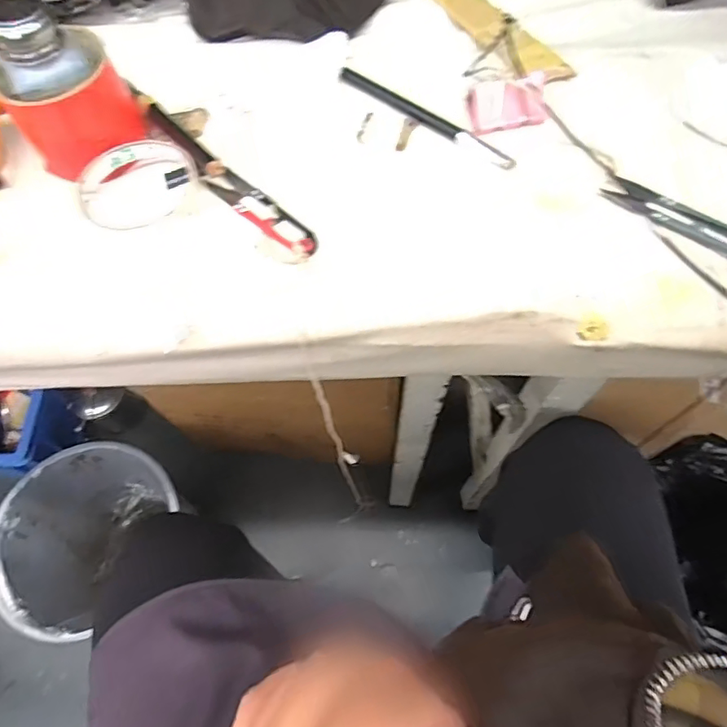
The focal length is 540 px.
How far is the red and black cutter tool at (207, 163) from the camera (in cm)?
37.7
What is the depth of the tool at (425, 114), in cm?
39.0
